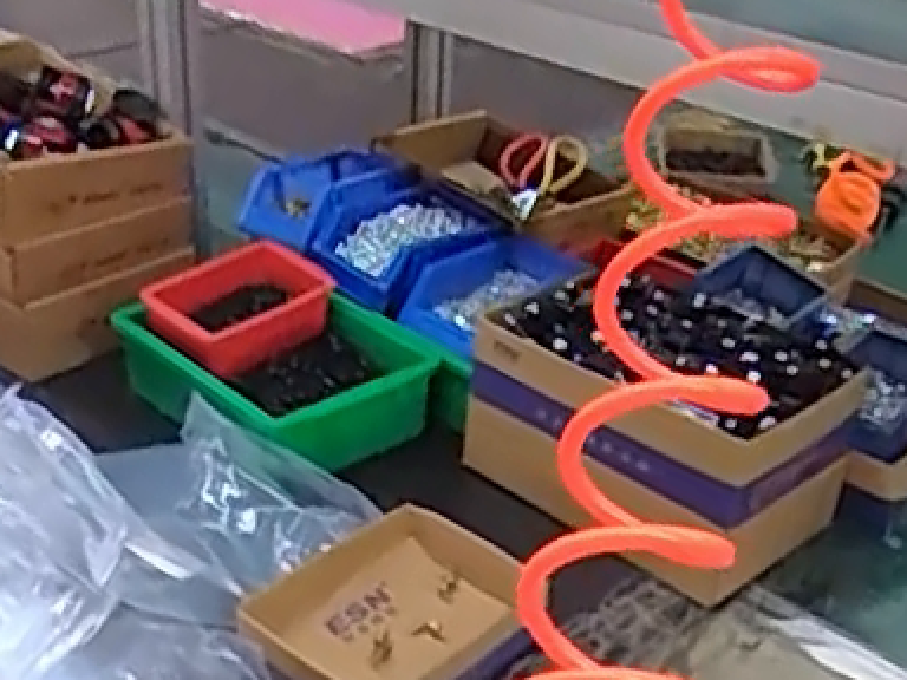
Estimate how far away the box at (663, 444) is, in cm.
104.7
